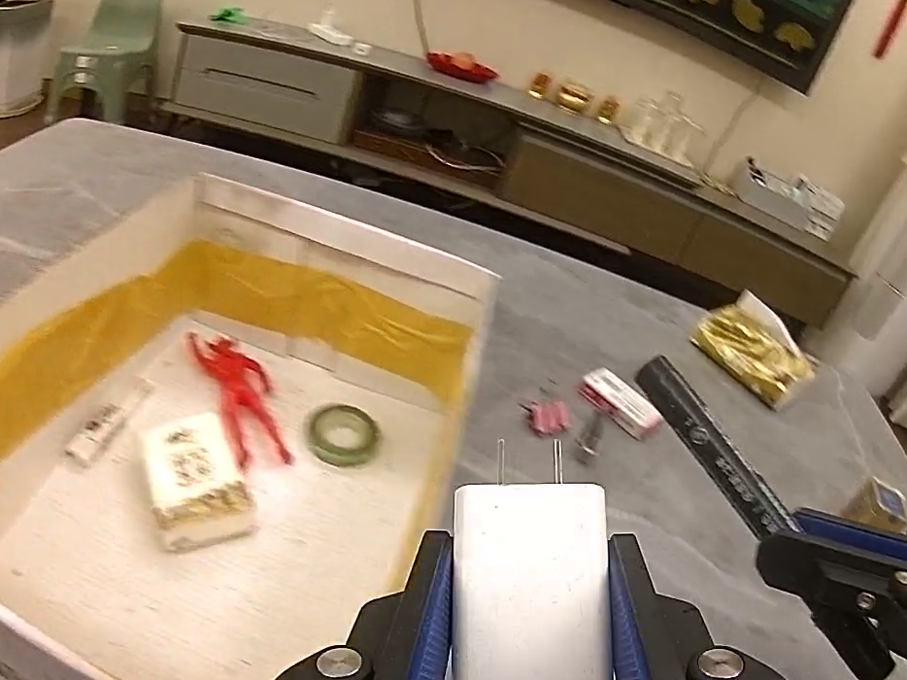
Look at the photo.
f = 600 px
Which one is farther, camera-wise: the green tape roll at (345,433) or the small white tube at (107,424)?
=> the green tape roll
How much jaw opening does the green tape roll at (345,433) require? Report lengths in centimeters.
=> 4.9 centimeters
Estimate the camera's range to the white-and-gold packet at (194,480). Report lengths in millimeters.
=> 282 millimeters
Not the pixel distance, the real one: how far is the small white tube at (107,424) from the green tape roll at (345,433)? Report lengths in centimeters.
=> 15.8 centimeters
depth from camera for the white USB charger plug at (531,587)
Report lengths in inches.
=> 4.2 inches
